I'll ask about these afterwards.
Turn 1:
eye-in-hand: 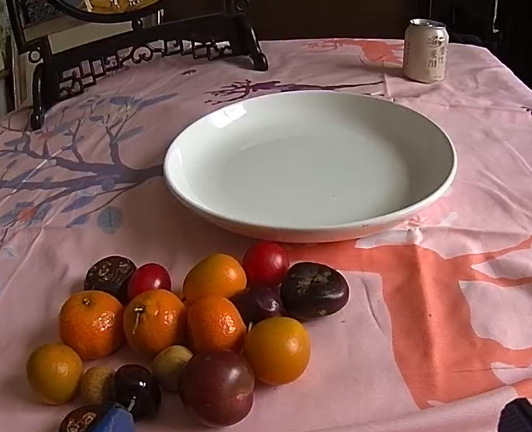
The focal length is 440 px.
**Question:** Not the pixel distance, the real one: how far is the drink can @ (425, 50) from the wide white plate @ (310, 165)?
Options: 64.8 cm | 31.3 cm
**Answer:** 31.3 cm

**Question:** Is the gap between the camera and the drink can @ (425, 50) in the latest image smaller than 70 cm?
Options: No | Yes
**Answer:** Yes

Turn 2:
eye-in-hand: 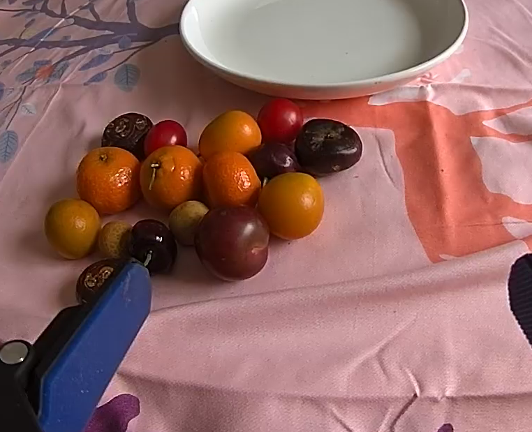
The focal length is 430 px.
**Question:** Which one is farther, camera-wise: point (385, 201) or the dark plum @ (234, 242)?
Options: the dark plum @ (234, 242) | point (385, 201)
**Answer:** point (385, 201)

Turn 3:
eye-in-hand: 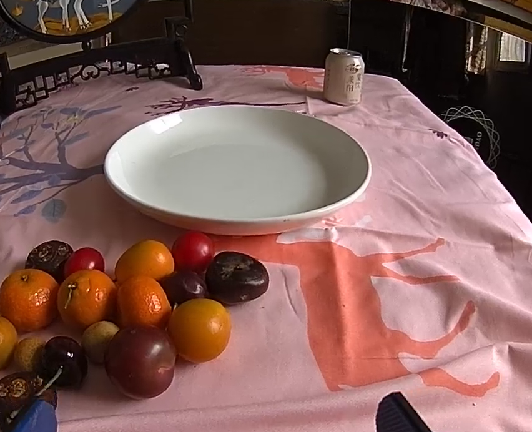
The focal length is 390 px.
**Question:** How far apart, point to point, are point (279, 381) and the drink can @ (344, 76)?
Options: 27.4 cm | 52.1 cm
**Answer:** 52.1 cm

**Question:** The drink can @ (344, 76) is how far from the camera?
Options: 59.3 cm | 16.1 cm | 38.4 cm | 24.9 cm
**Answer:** 59.3 cm

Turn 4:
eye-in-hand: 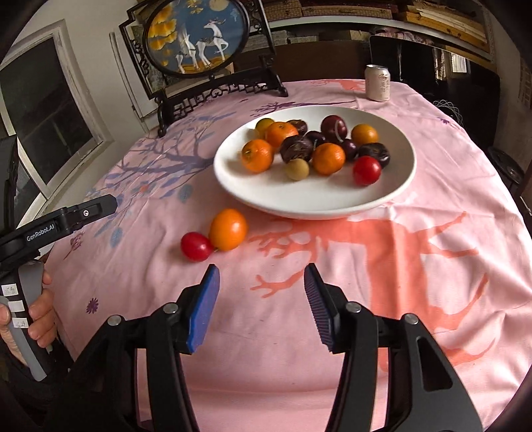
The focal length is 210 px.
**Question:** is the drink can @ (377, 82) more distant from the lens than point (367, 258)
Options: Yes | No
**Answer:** Yes

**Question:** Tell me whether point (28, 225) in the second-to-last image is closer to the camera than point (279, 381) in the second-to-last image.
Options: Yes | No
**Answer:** No

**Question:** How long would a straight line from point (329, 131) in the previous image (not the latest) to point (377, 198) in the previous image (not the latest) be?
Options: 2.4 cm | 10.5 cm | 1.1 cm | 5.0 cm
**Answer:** 10.5 cm

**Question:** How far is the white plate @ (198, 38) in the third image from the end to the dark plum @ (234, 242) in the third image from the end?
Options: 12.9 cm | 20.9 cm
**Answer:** 20.9 cm

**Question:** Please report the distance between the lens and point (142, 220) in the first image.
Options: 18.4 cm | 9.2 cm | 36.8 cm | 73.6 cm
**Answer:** 36.8 cm

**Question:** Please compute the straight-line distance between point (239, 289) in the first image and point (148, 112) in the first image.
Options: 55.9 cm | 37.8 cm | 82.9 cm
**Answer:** 37.8 cm

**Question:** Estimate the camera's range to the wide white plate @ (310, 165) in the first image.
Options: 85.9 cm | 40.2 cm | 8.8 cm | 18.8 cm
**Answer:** 40.2 cm

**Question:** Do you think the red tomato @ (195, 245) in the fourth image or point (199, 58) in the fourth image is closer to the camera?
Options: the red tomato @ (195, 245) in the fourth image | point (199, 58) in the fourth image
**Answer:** the red tomato @ (195, 245) in the fourth image

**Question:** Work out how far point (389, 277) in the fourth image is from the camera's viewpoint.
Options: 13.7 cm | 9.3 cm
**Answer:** 13.7 cm

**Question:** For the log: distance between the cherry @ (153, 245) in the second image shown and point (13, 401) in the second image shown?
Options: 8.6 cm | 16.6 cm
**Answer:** 16.6 cm

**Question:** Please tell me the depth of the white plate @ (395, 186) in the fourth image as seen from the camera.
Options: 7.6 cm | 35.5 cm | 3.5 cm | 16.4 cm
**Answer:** 16.4 cm

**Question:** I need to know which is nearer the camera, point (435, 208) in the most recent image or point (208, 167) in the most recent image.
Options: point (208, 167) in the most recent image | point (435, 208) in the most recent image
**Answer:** point (435, 208) in the most recent image

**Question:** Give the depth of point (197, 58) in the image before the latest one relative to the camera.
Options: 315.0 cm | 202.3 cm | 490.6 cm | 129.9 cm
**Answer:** 129.9 cm

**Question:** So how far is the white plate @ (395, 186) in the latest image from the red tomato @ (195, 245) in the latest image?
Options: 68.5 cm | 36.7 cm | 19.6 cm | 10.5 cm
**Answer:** 19.6 cm

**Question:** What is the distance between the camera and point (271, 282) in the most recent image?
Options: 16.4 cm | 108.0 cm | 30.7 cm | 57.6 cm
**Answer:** 16.4 cm

